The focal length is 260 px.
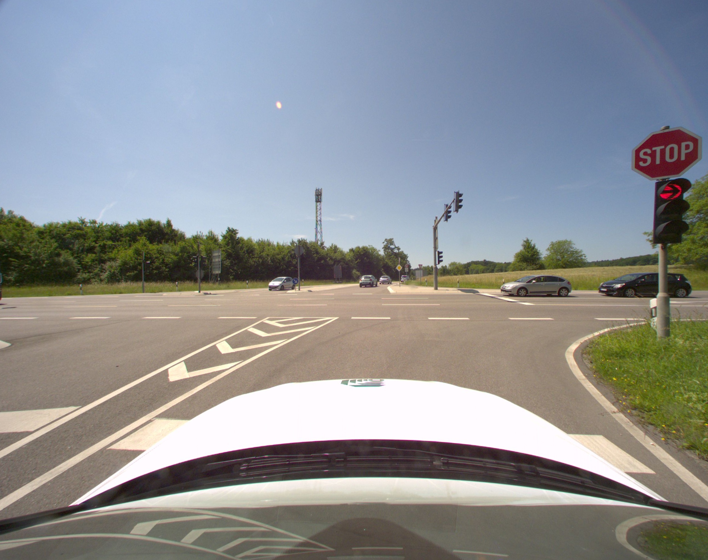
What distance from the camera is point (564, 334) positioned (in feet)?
22.8

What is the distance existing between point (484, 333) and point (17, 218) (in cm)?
6886

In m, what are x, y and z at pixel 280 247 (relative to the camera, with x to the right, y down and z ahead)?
(-16.93, -6.55, 57.39)

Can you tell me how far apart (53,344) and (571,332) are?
13341 millimetres

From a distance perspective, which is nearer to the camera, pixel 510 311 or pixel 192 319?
pixel 192 319

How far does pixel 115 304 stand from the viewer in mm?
16980

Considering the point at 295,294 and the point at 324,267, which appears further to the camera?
the point at 324,267

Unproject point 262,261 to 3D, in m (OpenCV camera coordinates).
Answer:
(-19.61, -3.37, 54.06)

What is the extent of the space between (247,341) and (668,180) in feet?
30.8

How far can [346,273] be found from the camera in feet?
242

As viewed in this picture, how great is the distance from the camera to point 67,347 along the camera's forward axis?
6.09m

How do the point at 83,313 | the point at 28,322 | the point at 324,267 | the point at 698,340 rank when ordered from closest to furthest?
the point at 698,340
the point at 28,322
the point at 83,313
the point at 324,267

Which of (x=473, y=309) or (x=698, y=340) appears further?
(x=473, y=309)

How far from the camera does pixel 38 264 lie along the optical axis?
35.9 meters

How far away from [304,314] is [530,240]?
3276 inches

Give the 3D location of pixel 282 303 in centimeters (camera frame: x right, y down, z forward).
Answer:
(-444, 146, 1544)

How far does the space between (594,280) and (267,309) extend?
33159 millimetres

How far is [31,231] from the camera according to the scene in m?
40.0

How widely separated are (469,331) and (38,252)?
5475cm

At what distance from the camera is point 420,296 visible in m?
19.0

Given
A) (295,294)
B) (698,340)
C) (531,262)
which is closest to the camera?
(698,340)

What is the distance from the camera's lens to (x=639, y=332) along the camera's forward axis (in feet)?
18.2

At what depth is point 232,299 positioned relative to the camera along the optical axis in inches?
745
